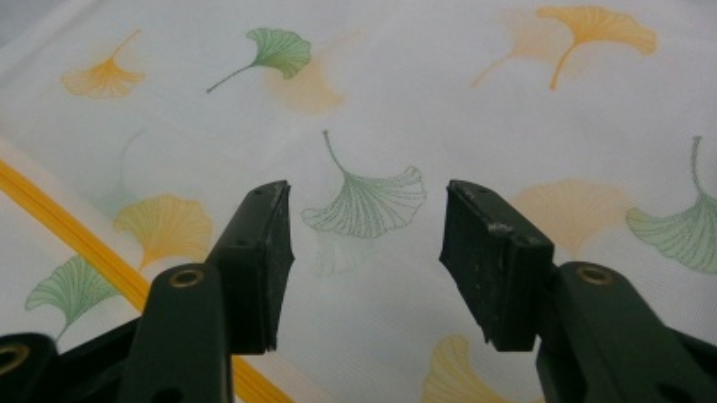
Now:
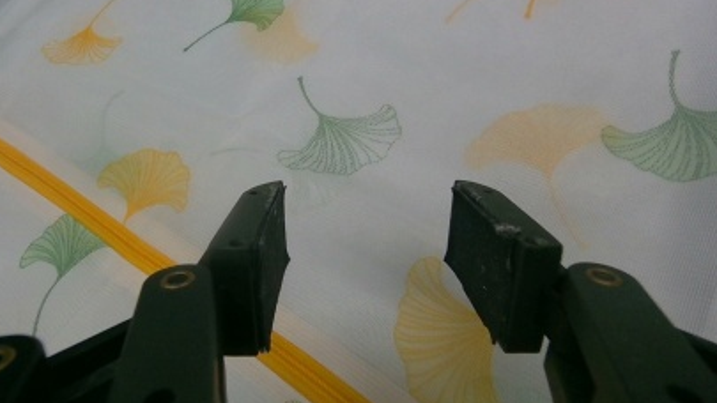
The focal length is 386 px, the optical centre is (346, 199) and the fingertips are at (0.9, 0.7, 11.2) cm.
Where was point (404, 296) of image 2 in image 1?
[429, 374]
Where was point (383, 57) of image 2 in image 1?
[409, 116]
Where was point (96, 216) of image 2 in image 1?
[109, 260]
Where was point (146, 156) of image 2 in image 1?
[165, 202]
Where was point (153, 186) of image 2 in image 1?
[171, 235]
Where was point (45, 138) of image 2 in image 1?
[59, 172]
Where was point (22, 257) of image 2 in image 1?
[28, 297]
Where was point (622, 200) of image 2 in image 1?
[647, 287]
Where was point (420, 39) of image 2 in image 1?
[446, 101]
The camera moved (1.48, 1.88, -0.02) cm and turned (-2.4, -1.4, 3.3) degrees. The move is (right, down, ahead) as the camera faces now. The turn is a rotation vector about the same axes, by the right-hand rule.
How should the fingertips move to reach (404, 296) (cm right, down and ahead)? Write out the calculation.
Same point in image 1: (429, 374)
Lens distortion: small
With the camera's turn undone = (429, 374) rotated by (2.4, 1.4, -3.3) degrees = (447, 351)
Shift in y = 351 − 296 = 55 px
Pixels from centre = 351 − 199 = 152 px
Depth = (focal length × move down − pixels from centre × move ahead) ÷ shift = (386 × 1.88 − 152 × (-0.02)) ÷ 55 = (725.68 − (-3.04)) ÷ 55 = 728.72 ÷ 55 = 13.2 cm
Right of the camera = (x − centre x) × depth ÷ focal length = (404 − 346) × 13.2 ÷ 386 = 2.0 cm
Down from the camera = (y − centre y) × depth ÷ focal length = (296 − 199) × 13.2 ÷ 386 = 3.3 cm
Offset = (right, down, depth) − fingertips = (2.0, 3.3, 13.2) − (0.9, 0.7, 11.2) = (1.1, 2.6, 2.0) cm
Between the fingers? no
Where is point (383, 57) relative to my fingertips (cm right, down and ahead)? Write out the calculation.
Same point in image 1: (409, 116)
Lens distortion: small
With the camera's turn undone = (409, 116) rotated by (2.4, 1.4, -3.3) degrees = (414, 95)
Shift in y = 95 − 57 = 38 px
Pixels from centre = 95 − 199 = -104 px
Depth = (focal length × move down − pixels from centre × move ahead) ÷ shift = (386 × 1.88 − (-104) × (-0.02)) ÷ 38 = (725.68 − 2.08) ÷ 38 = 723.6 ÷ 38 = 19.0 cm
Right of the camera = (x − centre x) × depth ÷ focal length = (383 − 346) × 19.0 ÷ 386 = 1.8 cm
Down from the camera = (y − centre y) × depth ÷ focal length = (57 − 199) × 19.0 ÷ 386 = -7.0 cm
Offset = (right, down, depth) − fingertips = (1.8, -7.0, 19.0) − (0.9, 0.7, 11.2) = (0.9, -7.7, 7.8) cm
Between the fingers? no
